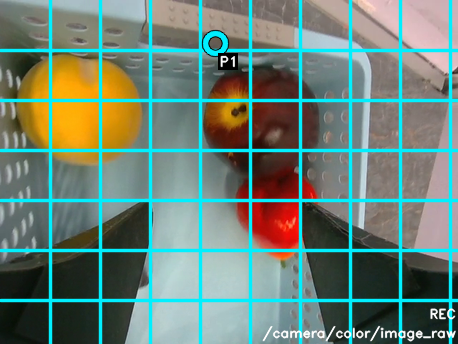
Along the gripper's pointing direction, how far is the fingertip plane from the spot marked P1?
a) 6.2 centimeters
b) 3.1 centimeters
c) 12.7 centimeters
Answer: a)
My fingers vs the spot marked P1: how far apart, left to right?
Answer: Left: 0.5 centimeters
